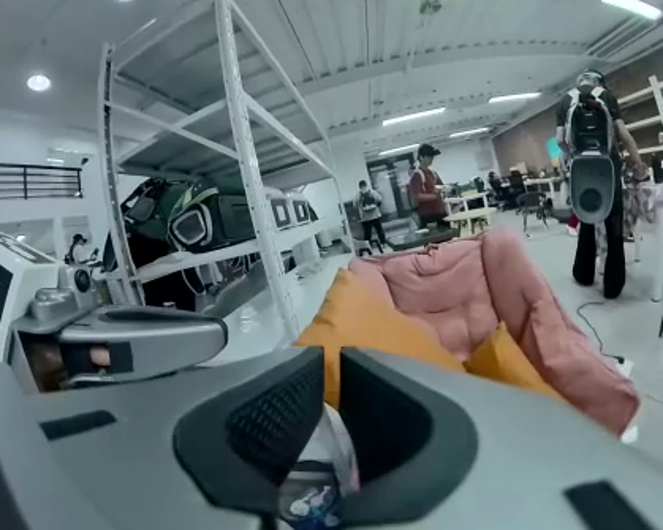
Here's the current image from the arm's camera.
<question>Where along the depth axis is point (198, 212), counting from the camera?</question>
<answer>66.5 cm</answer>
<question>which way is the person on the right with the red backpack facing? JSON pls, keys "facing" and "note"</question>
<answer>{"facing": "away from the camera", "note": "the backpack is grey and black, not red"}</answer>
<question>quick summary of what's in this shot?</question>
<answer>Wide-angle view over a grey gripper in a bright open workspace, with a pink padded seat and orange cushions in front, a white metal rack on the left, and several people around the room, at least one wearing a big backpack.</answer>
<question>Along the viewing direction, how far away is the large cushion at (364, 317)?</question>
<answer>51.2 cm</answer>
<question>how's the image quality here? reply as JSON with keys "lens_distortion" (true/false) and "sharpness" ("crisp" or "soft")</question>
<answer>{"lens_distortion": true, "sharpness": "soft"}</answer>
